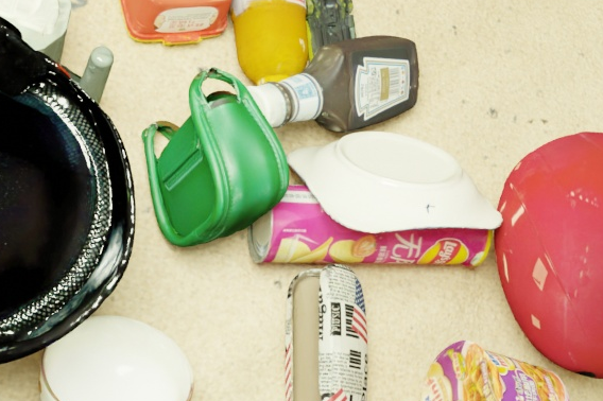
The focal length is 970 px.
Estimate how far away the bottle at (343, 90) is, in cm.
85.4
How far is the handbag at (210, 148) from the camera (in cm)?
78.6
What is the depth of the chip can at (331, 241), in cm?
86.5
